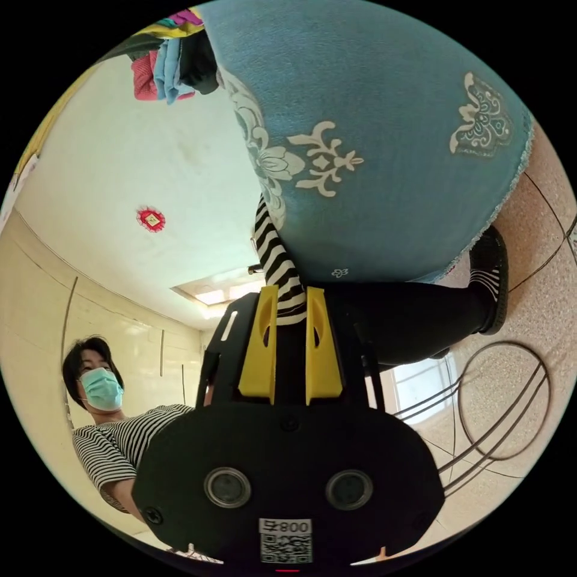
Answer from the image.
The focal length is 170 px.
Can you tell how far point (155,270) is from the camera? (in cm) roughly 128.0 cm
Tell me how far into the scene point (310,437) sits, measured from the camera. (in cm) roughly 4.0 cm
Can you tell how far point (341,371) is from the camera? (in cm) roughly 6.5 cm
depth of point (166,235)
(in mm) roughly 970 mm
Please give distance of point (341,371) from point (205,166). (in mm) roughly 977 mm
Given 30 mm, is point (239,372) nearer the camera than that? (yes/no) no
